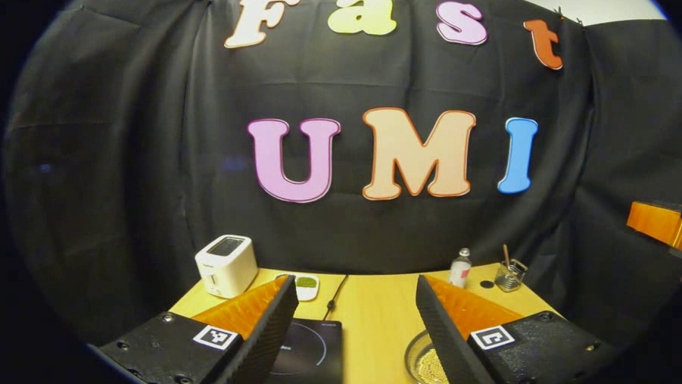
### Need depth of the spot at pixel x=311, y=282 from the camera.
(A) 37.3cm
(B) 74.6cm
B

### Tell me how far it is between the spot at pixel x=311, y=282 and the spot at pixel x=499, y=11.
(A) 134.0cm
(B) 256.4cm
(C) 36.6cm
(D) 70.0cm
A

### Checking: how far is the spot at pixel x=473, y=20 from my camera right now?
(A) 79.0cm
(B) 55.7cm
B

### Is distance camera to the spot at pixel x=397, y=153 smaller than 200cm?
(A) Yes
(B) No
A

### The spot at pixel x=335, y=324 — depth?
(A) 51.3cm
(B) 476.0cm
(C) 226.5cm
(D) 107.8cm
A

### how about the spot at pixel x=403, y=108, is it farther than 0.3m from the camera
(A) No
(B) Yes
B

